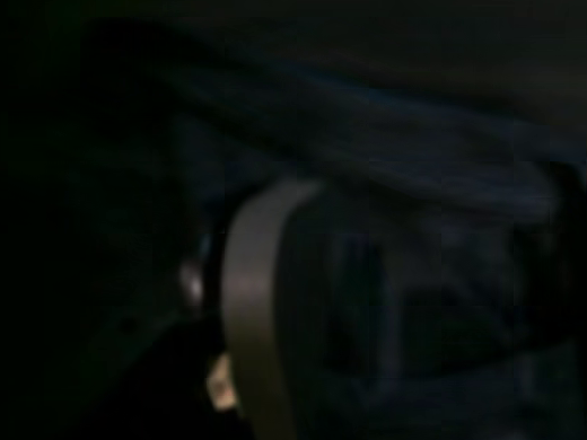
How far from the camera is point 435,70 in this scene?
215 millimetres

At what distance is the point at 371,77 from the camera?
226mm

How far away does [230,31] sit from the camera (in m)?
0.25

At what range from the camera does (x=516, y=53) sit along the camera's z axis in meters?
0.20

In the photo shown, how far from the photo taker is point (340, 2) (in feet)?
0.76

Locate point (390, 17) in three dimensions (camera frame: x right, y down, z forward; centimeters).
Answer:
(3.5, -7.1, 22.3)

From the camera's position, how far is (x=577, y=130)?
19.3 centimetres

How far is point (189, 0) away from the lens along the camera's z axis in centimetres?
26.0

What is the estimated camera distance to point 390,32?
223 millimetres

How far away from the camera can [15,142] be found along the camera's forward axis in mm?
301
